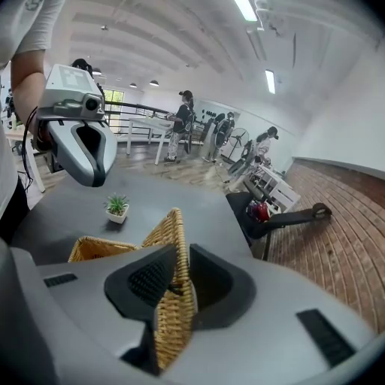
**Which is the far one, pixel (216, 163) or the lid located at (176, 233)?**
Pixel (216, 163)

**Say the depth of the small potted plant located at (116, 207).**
0.9 feet

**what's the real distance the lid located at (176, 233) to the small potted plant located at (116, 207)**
0.8 feet

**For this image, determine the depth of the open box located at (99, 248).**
0.6 feet

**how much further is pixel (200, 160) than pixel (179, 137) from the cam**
3.5 feet

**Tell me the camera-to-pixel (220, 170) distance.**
11.0 feet

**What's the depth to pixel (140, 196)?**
1.4 feet

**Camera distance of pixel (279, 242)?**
4.2 feet

